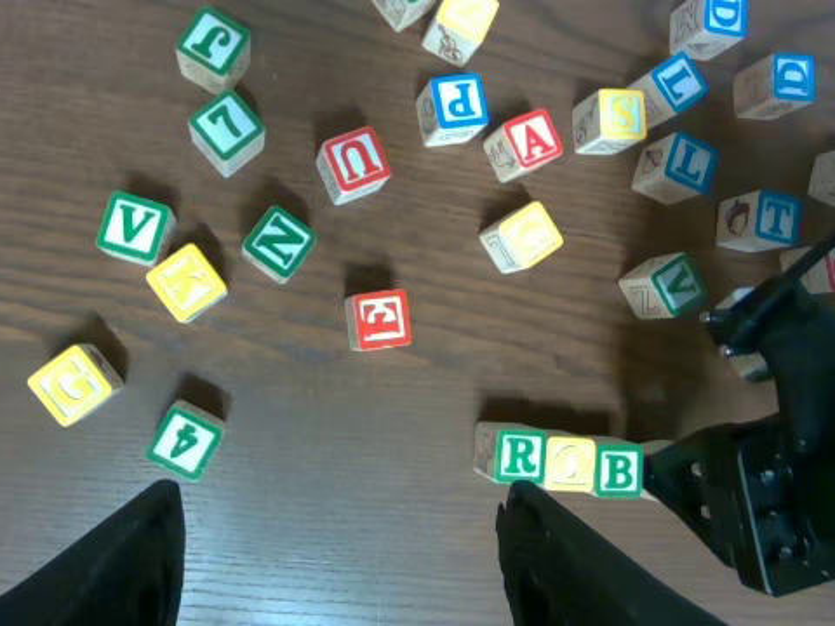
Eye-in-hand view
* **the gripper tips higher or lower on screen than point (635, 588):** higher
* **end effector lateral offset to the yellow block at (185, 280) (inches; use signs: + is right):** -3.1
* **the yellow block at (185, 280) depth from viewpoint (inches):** 11.4
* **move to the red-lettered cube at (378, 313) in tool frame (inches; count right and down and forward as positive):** (0.8, 2.5, 8.0)
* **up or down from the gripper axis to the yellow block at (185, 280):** down
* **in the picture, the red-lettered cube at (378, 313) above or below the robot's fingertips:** above
